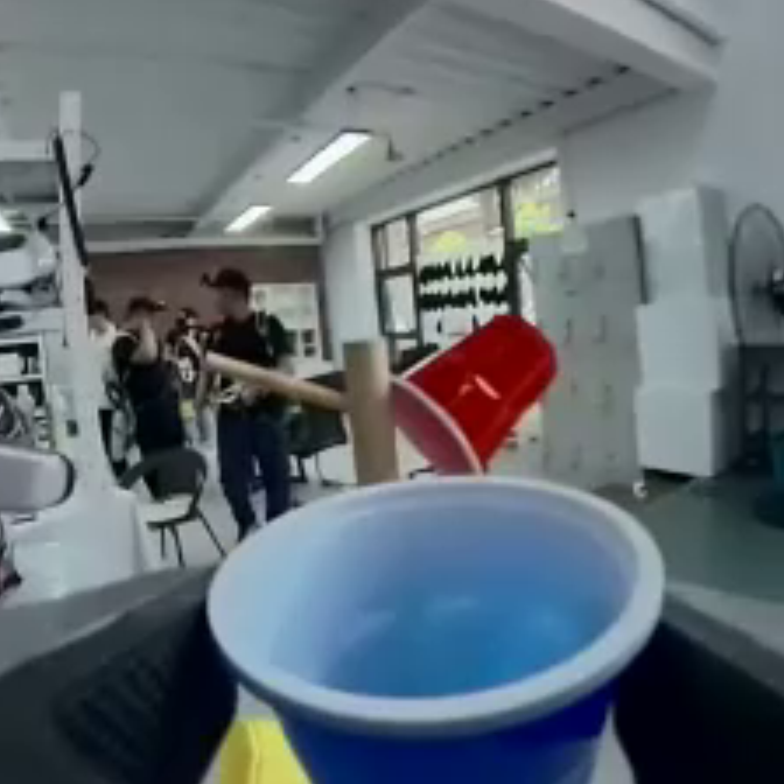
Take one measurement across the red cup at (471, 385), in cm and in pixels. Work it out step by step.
True size: about 5.0 cm
Endpoints: (441, 355), (513, 427)
Size in pixels = sqrt((513 - 441)^2 + (427 - 355)^2) = 102 px
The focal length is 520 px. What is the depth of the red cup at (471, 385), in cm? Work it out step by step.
Distance = focal length * true size / size in pixels = 520 * 5.0 / 102 = 25.5 cm
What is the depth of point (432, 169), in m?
5.080
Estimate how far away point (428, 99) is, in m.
3.662
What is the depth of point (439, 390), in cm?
24.4
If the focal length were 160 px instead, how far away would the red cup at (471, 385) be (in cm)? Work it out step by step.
Distance = focal length * true size / size in pixels = 160 * 5.0 / 102 = 7.8 cm
